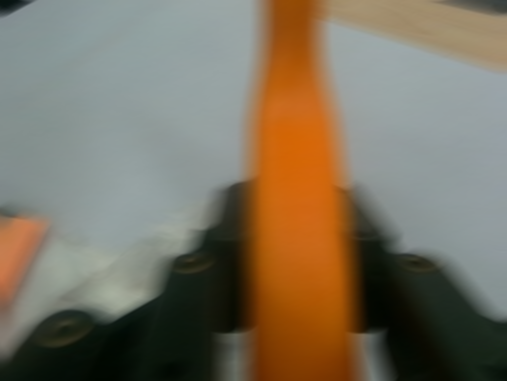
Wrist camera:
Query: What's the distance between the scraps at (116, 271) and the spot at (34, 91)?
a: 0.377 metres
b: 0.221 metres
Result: b
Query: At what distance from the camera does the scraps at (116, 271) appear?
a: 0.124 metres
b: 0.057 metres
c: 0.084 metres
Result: a
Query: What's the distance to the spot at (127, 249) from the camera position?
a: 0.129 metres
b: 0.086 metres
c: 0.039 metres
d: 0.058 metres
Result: a
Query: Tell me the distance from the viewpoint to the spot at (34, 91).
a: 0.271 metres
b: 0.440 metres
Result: a
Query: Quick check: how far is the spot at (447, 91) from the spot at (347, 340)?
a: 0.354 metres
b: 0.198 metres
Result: b
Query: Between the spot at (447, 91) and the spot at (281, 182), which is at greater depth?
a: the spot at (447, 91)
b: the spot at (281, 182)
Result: a
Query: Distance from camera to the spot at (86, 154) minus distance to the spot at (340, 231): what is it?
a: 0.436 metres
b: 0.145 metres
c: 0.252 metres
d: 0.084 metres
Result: b
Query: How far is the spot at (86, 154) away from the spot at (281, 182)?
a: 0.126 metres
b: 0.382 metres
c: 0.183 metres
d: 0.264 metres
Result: c
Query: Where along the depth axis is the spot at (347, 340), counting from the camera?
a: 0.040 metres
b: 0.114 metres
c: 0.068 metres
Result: c
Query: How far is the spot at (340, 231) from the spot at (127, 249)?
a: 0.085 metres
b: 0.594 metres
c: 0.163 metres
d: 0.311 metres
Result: a
